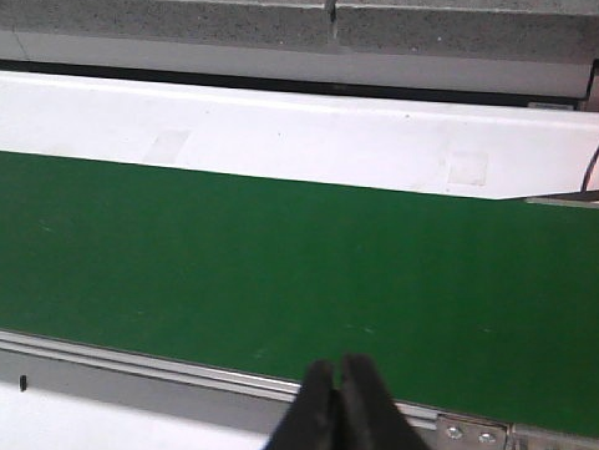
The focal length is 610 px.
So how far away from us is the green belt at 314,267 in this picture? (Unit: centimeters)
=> 36.4 centimeters
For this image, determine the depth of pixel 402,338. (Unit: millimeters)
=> 322 millimeters
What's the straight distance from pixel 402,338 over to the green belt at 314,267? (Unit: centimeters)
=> 7.2 centimeters
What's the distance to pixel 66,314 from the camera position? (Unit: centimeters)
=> 36.9 centimeters
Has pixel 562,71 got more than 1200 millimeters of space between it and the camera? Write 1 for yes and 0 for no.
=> 0
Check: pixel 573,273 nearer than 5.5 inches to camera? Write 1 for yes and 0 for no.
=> 0
